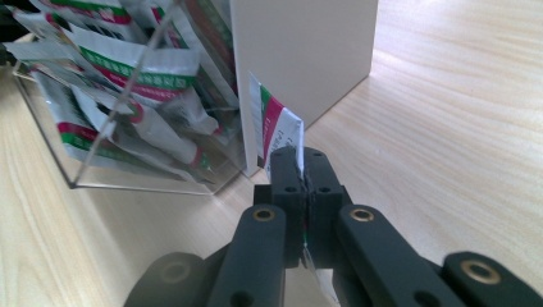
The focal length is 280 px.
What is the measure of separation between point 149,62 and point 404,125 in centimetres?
15.2

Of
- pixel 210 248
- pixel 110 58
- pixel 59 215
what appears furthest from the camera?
pixel 59 215

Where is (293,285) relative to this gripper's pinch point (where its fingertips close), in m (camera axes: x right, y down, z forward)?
(0.003, 0.058, 0.027)

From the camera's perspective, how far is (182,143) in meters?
0.14

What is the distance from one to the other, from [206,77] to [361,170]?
0.340ft

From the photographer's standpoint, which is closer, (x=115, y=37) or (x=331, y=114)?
(x=115, y=37)

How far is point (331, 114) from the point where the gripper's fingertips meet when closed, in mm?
98

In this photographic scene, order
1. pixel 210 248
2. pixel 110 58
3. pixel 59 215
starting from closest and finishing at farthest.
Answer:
pixel 110 58 → pixel 210 248 → pixel 59 215

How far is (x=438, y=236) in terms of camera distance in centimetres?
13.8

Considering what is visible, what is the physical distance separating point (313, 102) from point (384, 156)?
2.21 inches

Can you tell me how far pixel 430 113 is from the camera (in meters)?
0.18

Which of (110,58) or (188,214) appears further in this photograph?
(188,214)

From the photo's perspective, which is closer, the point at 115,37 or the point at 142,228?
the point at 115,37

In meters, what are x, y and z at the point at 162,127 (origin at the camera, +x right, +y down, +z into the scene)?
(-0.049, -0.012, 0.127)

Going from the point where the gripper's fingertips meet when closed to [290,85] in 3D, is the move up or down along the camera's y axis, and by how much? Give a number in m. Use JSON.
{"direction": "up", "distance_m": 0.047}

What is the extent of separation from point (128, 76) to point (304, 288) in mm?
126

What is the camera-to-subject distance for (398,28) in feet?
0.77

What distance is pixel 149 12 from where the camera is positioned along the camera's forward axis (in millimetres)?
114

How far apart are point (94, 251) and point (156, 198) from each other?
0.05 metres

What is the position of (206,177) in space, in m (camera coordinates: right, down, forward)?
(-0.038, 0.014, 0.165)

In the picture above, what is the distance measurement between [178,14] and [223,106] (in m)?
0.05

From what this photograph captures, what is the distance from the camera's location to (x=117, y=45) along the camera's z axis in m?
0.11

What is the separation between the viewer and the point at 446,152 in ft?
0.53

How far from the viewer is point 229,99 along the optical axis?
0.462 ft

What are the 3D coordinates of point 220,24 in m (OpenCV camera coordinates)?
(-0.020, -0.053, 0.113)

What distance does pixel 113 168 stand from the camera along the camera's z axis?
0.12 meters

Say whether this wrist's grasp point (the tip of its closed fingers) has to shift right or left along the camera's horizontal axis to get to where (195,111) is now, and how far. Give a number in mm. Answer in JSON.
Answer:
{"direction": "left", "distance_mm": 45}
